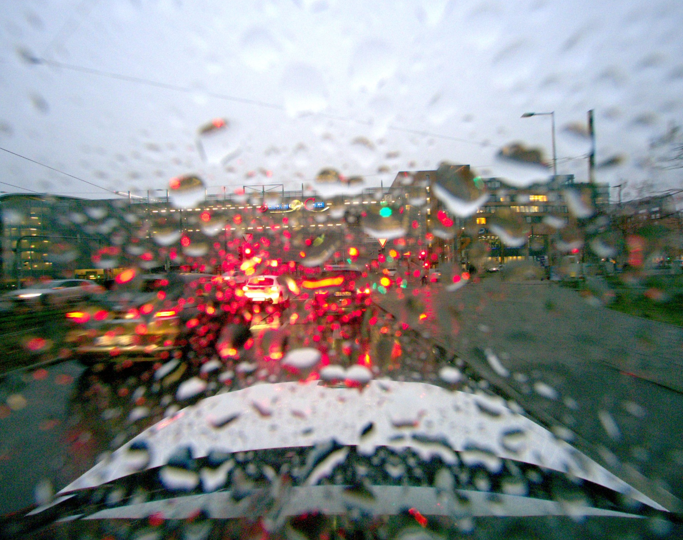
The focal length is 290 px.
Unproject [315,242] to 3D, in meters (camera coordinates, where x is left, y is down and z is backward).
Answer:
(6.95, -7.37, -76.05)

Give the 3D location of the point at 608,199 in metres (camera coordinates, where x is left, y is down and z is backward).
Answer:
(-15.07, -3.95, -16.43)

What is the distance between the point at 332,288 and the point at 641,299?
10.5 m

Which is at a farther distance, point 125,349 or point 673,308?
point 673,308

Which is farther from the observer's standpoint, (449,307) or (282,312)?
(282,312)

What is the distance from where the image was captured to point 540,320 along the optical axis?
734 cm

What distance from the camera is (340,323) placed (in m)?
8.28

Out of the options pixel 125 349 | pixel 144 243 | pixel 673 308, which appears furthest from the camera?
pixel 144 243

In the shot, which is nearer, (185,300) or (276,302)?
(185,300)

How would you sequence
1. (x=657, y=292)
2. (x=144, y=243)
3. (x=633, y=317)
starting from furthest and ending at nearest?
(x=144, y=243) > (x=657, y=292) > (x=633, y=317)

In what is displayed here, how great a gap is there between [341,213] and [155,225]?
246 ft

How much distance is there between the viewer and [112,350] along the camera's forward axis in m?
4.12

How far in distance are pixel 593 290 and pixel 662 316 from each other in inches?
232

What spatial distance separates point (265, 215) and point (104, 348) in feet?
56.7

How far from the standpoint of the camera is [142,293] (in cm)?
442

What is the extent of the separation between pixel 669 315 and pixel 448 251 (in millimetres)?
52871

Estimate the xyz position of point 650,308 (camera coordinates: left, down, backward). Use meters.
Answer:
(-8.64, 1.07, -8.16)

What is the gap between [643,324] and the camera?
620cm

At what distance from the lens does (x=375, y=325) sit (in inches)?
326

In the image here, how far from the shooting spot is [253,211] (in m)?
20.3

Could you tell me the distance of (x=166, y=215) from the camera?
7654 centimetres

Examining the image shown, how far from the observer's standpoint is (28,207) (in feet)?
250

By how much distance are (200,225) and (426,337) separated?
3215 inches
